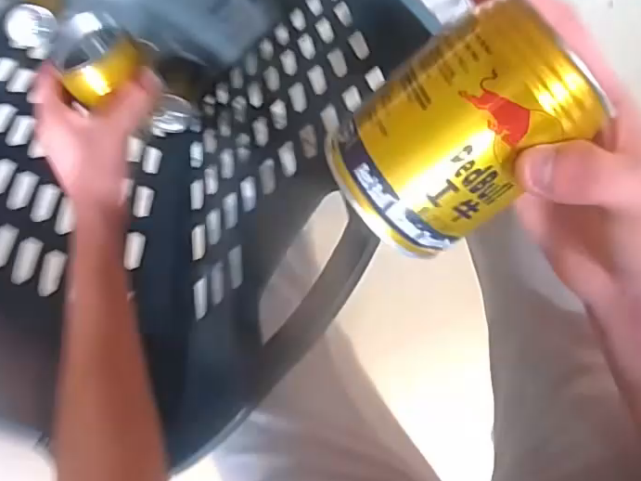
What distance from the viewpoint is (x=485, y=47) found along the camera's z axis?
0.551 ft

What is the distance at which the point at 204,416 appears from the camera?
0.503 metres

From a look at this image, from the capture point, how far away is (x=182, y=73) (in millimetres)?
811

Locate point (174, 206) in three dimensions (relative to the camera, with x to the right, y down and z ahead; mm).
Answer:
(-180, -43, 693)

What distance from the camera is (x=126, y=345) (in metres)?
0.377

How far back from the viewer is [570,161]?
0.164m

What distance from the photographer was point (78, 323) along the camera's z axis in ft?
1.200

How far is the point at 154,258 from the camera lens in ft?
2.109

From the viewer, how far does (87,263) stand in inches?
15.20

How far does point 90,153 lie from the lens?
15.58 inches
